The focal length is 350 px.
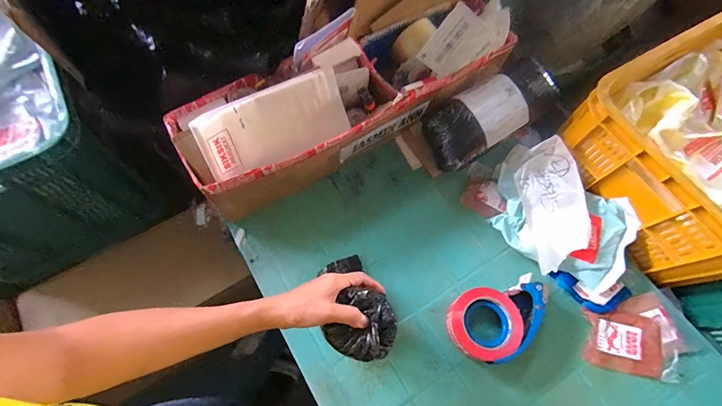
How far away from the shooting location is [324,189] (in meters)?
0.688

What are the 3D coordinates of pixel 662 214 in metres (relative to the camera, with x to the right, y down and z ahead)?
(0.477, 0.018, 0.552)

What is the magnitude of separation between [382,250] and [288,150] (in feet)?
0.833

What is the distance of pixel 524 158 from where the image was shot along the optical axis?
662mm

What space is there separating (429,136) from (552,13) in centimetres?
79.7

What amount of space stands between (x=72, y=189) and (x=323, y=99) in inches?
17.83

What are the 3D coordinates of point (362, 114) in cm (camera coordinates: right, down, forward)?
(0.3, -15.9, 62.0)

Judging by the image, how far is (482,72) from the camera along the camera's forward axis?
679 millimetres

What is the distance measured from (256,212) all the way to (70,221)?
13.39 inches

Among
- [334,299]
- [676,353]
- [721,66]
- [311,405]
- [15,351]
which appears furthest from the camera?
[311,405]

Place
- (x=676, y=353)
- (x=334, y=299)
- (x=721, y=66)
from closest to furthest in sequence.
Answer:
(x=334, y=299), (x=676, y=353), (x=721, y=66)

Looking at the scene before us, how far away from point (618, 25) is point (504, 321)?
110.9cm

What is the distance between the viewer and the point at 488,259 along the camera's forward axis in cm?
65.0

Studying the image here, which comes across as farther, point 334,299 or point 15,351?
point 334,299

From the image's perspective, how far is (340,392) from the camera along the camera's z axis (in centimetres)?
55.9

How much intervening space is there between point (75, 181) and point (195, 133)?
0.272 m

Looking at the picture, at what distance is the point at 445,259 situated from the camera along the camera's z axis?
2.158ft

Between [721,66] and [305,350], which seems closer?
[305,350]

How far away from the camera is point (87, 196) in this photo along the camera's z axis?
623mm

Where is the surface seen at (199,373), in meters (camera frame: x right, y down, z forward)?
(-0.501, 0.528, 1.082)

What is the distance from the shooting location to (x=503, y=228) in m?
0.648

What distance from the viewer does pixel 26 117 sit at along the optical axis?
580 mm

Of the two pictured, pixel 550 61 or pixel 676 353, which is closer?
pixel 676 353
